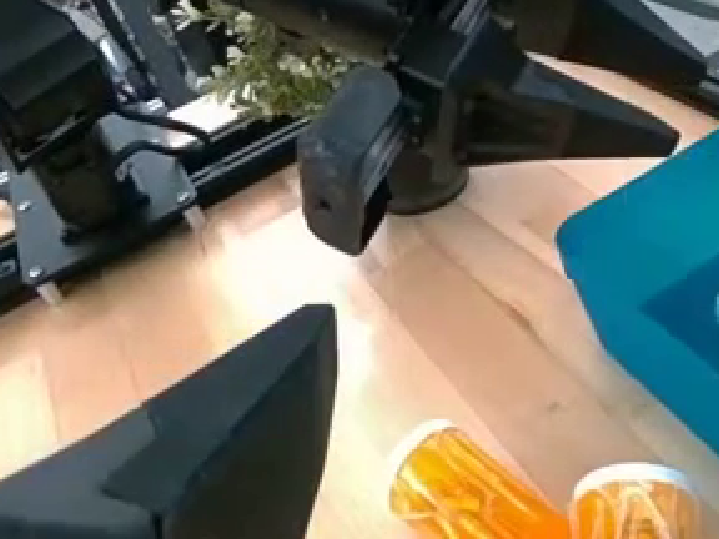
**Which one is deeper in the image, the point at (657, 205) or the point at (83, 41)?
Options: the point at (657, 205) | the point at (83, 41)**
the point at (83, 41)

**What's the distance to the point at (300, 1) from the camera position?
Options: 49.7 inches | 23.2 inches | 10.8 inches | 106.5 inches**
10.8 inches

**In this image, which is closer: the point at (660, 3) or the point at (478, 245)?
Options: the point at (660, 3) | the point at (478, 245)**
the point at (478, 245)

